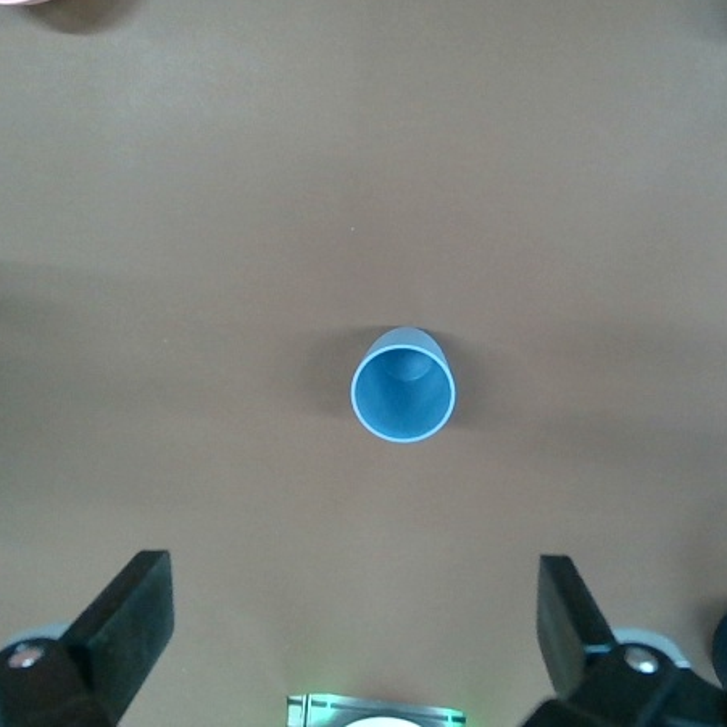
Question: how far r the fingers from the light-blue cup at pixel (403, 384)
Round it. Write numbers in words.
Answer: forty centimetres

